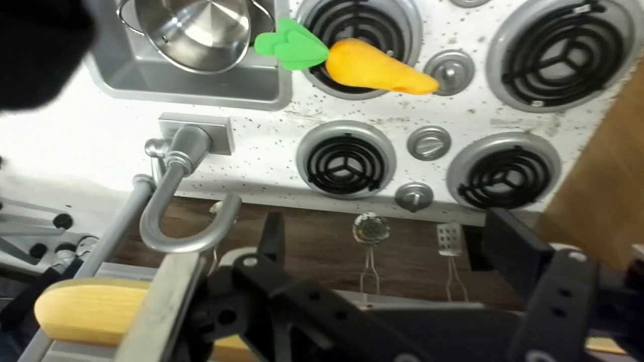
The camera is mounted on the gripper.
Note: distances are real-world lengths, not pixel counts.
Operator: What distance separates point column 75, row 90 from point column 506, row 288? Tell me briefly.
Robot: roughly 0.616 metres
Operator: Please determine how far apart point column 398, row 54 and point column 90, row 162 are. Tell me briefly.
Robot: roughly 0.489 metres
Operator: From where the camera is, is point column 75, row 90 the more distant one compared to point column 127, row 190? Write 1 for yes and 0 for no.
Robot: 0
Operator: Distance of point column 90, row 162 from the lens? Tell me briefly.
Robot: Point column 90, row 162 sits about 0.572 metres away.
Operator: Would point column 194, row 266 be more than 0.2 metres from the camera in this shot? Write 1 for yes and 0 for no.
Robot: 0
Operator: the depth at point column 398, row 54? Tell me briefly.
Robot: The camera is 0.374 metres from point column 398, row 54.
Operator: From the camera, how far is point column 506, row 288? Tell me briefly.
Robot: Its depth is about 0.481 metres.
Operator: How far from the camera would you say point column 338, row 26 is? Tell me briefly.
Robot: The camera is 0.365 metres from point column 338, row 26.
